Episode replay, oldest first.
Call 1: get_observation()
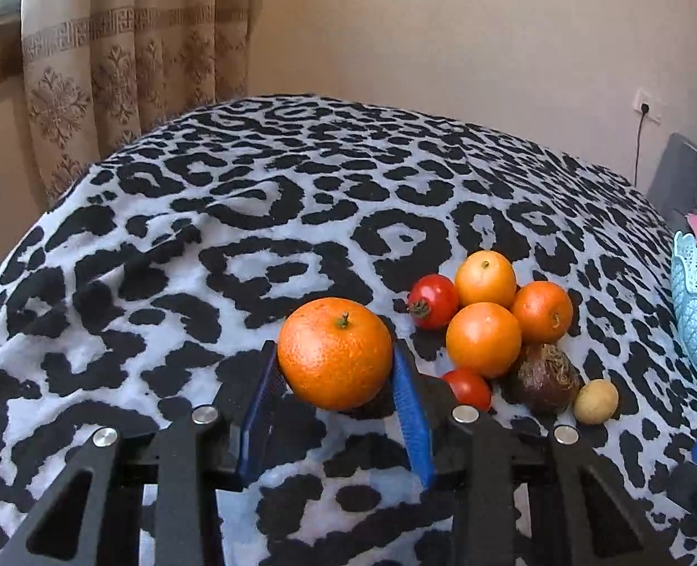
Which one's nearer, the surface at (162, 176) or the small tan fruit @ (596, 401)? the small tan fruit @ (596, 401)
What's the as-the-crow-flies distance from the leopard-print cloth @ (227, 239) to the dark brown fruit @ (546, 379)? approx. 20.1 cm
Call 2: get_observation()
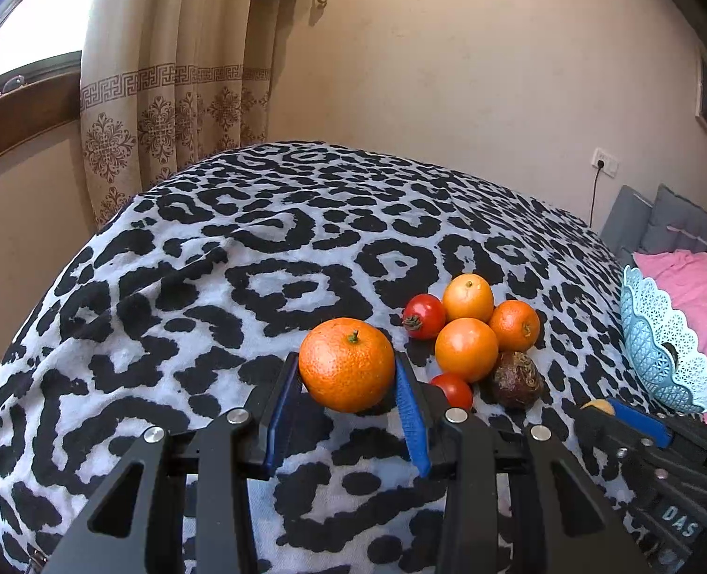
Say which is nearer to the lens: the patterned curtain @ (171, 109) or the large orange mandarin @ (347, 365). the large orange mandarin
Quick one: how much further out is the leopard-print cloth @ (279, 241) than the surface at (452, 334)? approx. 8.1 cm
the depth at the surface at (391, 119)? approx. 99.6 cm
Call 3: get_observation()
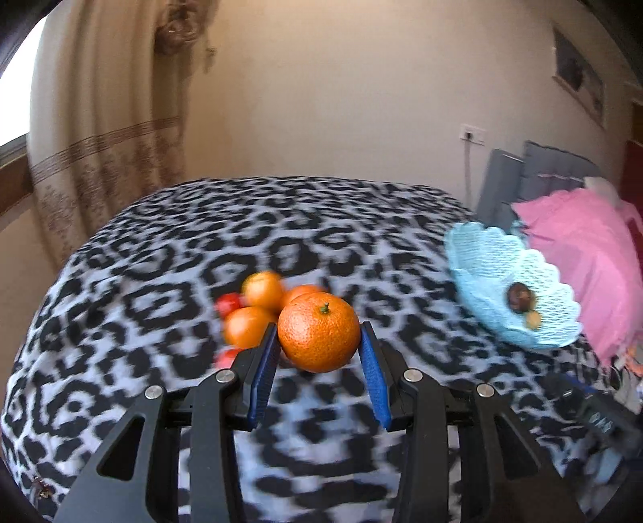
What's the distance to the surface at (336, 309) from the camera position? approx. 11.0 cm
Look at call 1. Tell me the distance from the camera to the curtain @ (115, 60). approx. 38.8 cm
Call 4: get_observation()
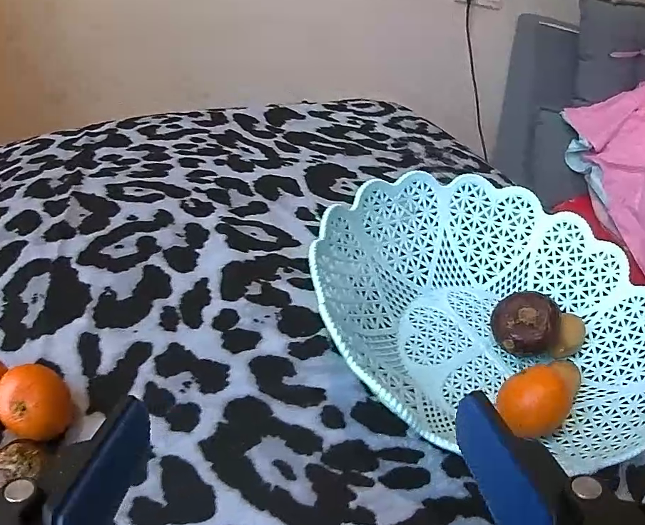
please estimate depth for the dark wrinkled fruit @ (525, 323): approx. 23.0 cm
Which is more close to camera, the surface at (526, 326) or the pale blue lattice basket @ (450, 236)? the surface at (526, 326)
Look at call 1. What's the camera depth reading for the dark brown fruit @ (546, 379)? approx. 14.7 cm
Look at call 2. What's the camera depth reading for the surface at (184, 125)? approx. 51.2 cm
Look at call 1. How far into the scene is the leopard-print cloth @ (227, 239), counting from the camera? approx. 20.9 cm
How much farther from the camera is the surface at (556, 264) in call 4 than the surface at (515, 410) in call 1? 12.6 cm
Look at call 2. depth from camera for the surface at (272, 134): approx. 109.1 cm
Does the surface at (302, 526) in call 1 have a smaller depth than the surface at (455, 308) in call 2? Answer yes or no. yes
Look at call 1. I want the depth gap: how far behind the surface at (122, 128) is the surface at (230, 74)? approx. 50.8 cm
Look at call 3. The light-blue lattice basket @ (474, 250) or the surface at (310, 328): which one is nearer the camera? the surface at (310, 328)
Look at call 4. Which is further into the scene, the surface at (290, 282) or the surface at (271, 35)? the surface at (271, 35)
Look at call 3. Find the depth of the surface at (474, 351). approx. 20.1 cm
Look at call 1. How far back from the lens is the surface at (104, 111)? approx. 43.5 cm
